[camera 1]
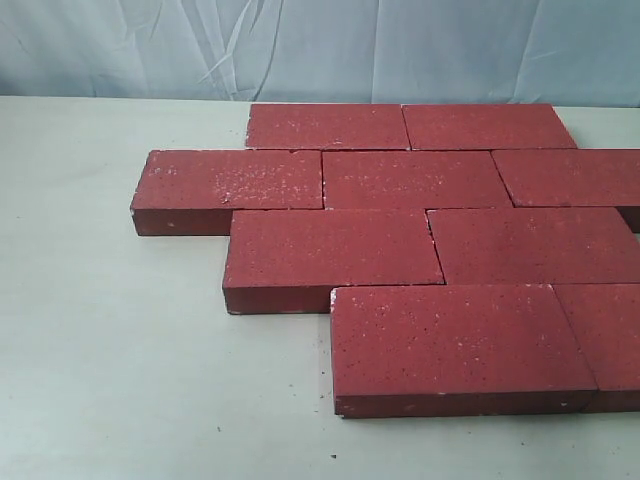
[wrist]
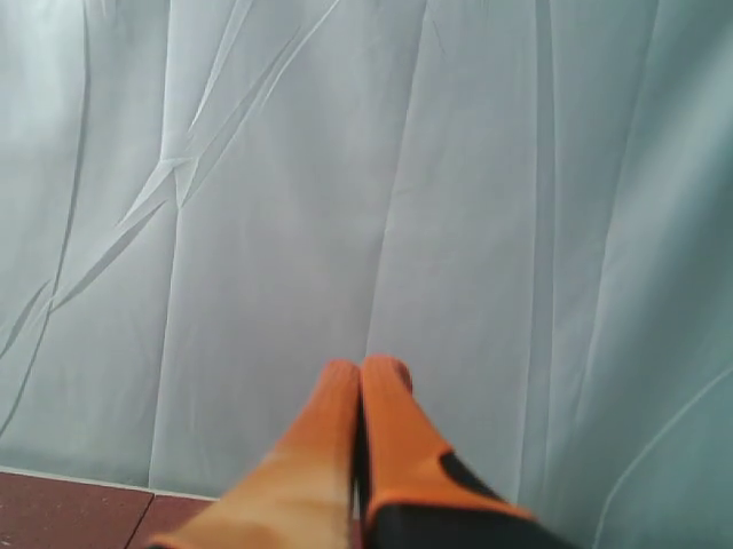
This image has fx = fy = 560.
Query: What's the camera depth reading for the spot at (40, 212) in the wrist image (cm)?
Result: ~64.9 centimeters.
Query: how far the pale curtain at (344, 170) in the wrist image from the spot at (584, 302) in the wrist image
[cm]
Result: ~31.4 centimeters.
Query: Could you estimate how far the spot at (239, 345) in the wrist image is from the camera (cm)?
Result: ~67.6 centimeters.
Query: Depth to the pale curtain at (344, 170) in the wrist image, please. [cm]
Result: ~62.8 centimeters.
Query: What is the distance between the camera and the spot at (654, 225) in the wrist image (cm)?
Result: ~62.4 centimeters.
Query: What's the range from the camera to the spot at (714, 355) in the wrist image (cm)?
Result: ~65.5 centimeters.
